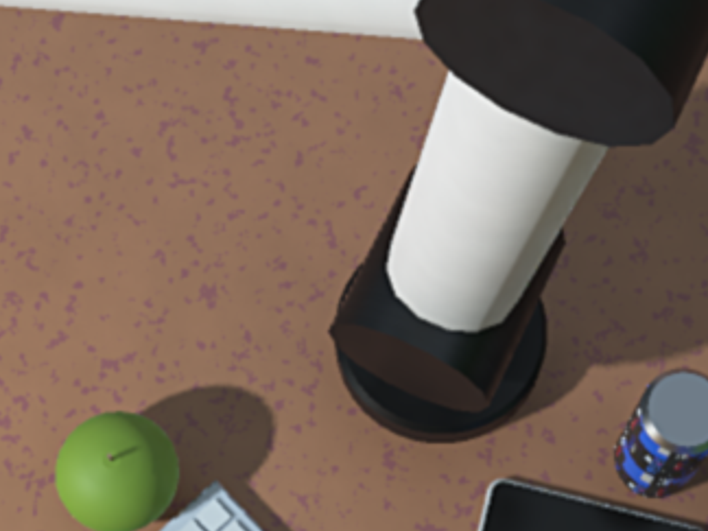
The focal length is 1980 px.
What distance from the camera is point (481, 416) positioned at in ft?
4.184

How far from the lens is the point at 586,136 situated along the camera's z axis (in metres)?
0.770

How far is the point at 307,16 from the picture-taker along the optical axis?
2.604 ft

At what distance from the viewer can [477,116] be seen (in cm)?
86.0

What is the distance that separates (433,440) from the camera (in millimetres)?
1292

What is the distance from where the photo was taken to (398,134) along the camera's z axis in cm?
137.5

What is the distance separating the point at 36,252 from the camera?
1.347 m

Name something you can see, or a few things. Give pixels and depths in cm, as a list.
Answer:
- can [671,433]: 117.0 cm
